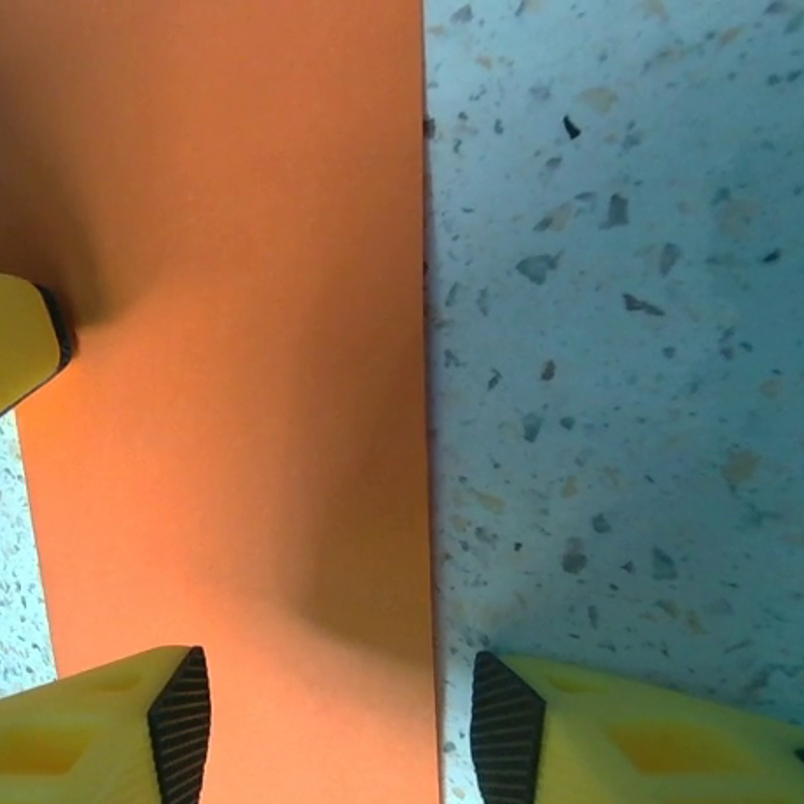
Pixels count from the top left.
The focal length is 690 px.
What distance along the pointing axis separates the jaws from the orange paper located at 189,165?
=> 4.0 cm.
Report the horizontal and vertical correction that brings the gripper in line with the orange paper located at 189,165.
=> 2.3 cm left; 6.2 cm up.
